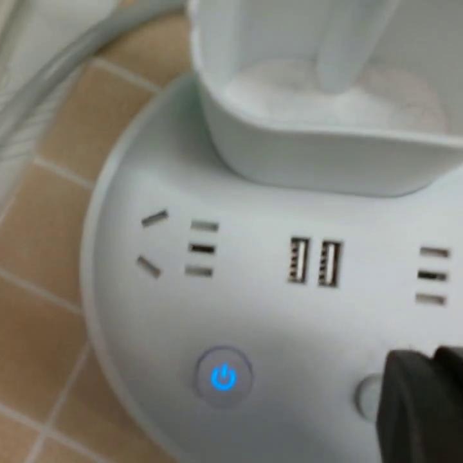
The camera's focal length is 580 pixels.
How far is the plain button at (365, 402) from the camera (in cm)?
14.5
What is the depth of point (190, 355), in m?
0.15
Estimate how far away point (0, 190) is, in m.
0.19
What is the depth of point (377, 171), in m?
0.13
